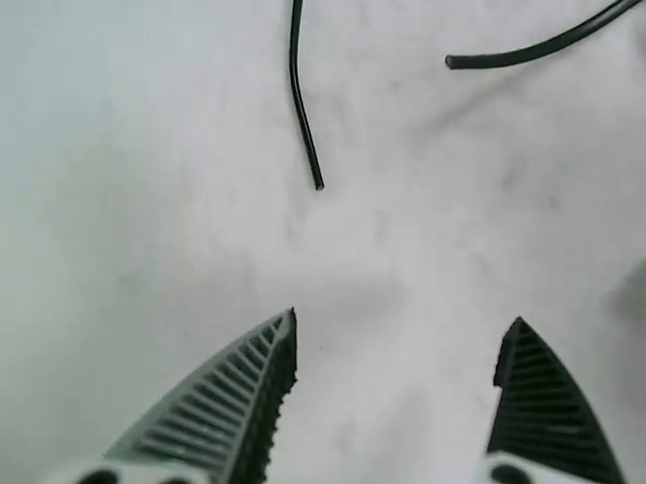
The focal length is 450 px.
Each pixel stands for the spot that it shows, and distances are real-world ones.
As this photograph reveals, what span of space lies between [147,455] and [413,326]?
0.11 m

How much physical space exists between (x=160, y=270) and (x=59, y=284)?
0.05 metres

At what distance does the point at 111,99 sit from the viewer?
0.672ft

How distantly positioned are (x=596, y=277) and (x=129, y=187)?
0.18m

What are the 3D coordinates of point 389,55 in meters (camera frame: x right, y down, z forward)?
(0.025, -0.073, 0.178)

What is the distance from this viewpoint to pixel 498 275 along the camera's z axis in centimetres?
16.2

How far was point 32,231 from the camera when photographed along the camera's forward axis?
0.685 ft

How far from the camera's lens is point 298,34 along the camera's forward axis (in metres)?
0.19

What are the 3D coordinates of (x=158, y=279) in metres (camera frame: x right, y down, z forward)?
(-0.069, 0.016, 0.192)

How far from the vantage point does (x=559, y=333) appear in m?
0.16

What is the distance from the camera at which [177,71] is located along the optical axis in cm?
19.8

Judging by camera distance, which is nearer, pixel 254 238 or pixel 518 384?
pixel 518 384

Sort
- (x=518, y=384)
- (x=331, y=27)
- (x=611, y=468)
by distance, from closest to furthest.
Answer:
(x=611, y=468) < (x=518, y=384) < (x=331, y=27)

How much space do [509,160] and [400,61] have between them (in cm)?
5.6

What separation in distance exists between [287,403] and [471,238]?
9.3cm

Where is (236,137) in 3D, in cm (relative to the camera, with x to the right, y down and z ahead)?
(-3.6, -4.4, 18.9)

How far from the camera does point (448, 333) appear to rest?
16.4 centimetres

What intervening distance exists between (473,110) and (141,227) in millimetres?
143

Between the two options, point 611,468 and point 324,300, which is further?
point 324,300

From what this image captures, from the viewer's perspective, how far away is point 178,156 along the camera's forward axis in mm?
195

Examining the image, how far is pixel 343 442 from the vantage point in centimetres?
16.9

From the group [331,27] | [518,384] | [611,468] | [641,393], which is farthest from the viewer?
[331,27]
